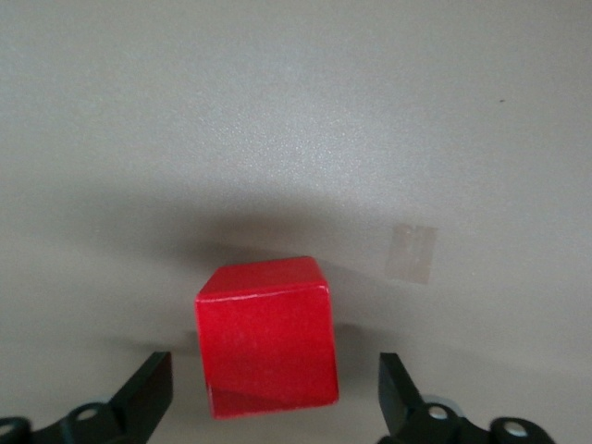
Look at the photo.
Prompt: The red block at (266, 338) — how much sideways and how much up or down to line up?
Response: Left 0.0 inches, then up 1.0 inches

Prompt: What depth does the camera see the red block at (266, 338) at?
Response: Approx. 5.1 inches

